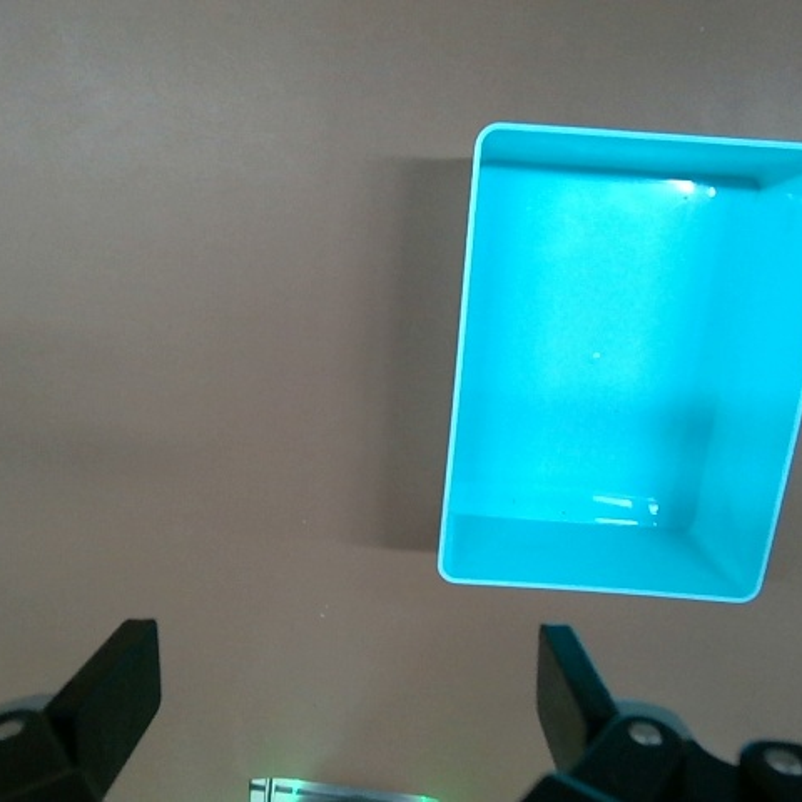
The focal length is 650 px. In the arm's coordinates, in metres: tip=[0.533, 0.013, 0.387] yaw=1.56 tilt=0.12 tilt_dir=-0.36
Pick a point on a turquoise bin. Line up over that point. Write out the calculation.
Turquoise bin: pixel (644, 351)
Going straight down, the gripper lands at: (398, 367)
Error right in the image ≈ 0.203 m
Error up in the image ≈ 0.013 m
Image right, in the arm's axes = (cos(yaw), sin(yaw)) = (cos(1.56), sin(1.56)) = (0.011, 1.000)
Image up, in the arm's axes = (-sin(yaw), cos(yaw)) = (-1.000, 0.011)
Move = error right × image right + error up × image up = 0.203 × (0.011, 1.000) + 0.013 × (-1.000, 0.011) = (-0.011, 0.203) m
Goal = tip + move = (0.533, 0.013) + (-0.011, 0.203) = (0.522, 0.216) m
Length of the move = √((-0.011)² + 0.203²) = 0.203 m
Lined up before the move (within 0.02 m)? 0.203 ≥ 0.02, so no
